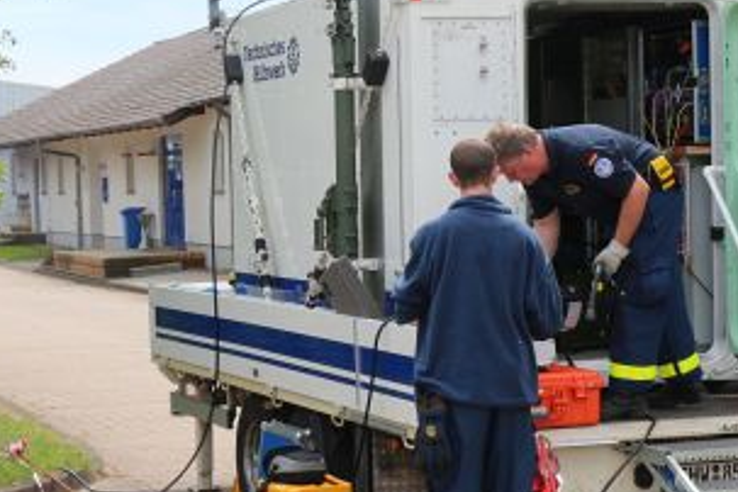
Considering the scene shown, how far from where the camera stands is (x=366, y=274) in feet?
27.4

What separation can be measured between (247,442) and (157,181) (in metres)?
31.4

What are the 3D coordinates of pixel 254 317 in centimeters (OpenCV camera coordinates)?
(-58, 37, 933)

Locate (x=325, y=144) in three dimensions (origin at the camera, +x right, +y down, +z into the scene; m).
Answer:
(-0.21, -0.49, 8.77)

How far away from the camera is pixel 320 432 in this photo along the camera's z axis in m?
8.58

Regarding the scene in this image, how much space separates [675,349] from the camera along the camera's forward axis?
26.5 ft

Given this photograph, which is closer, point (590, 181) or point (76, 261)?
point (590, 181)

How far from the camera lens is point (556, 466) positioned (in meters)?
7.25

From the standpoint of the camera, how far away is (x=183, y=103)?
36062 millimetres

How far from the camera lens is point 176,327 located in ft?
35.7

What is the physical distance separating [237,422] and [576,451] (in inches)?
129

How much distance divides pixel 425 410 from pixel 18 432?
19.9ft

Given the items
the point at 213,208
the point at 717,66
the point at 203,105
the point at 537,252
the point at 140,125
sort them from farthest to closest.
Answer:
the point at 140,125 > the point at 203,105 > the point at 213,208 > the point at 717,66 > the point at 537,252

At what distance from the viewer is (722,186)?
8620mm

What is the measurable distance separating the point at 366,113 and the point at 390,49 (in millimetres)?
394

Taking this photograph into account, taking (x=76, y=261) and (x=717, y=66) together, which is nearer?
(x=717, y=66)

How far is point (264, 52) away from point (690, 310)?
272 centimetres

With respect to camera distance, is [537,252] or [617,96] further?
[617,96]

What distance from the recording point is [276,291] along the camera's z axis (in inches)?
383

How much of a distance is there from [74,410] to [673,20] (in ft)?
24.0

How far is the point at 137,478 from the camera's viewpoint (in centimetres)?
1158

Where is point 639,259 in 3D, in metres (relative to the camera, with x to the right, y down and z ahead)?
(1.19, 0.06, 7.90)

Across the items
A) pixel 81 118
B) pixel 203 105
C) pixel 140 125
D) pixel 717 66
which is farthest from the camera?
pixel 81 118
